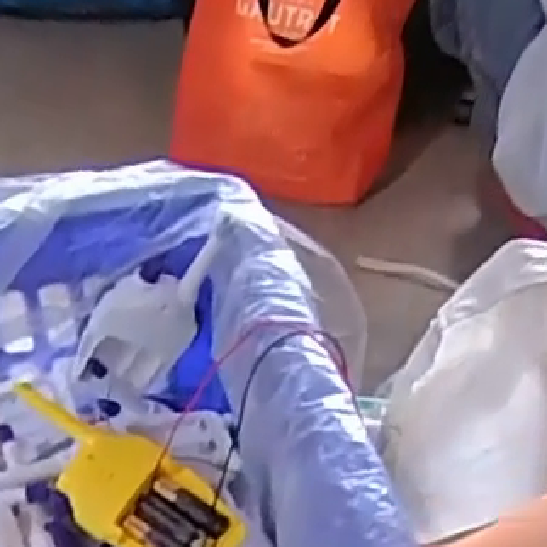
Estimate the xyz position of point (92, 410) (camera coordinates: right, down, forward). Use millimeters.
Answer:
(-128, 97, 726)

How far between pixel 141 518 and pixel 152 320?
0.129 m

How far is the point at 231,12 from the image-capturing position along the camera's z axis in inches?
49.64

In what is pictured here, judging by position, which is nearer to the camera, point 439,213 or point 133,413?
point 133,413

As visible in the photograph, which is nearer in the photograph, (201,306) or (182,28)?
(201,306)

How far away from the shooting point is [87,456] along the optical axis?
1.988ft

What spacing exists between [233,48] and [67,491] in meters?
0.792

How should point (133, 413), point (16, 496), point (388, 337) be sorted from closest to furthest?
1. point (16, 496)
2. point (133, 413)
3. point (388, 337)

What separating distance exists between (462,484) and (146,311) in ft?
0.812

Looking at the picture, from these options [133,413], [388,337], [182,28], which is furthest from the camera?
[182,28]

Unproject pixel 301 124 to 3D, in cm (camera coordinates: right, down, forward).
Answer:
(3.3, -17.8, 128.3)

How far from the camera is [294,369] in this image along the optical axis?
21.03 inches

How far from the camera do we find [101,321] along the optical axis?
653 millimetres

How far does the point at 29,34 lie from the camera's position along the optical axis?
1.842m

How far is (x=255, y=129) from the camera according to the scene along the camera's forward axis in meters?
1.341

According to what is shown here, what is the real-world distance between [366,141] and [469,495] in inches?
35.78

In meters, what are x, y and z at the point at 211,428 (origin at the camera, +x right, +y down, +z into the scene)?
(-0.041, 0.102, 0.672)

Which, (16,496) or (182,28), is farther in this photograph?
(182,28)

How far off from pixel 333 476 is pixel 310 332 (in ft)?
0.309

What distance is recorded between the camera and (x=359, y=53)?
1353 mm

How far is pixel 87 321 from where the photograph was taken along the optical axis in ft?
2.208

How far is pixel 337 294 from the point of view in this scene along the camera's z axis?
0.760 meters

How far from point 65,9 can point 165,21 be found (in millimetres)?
170
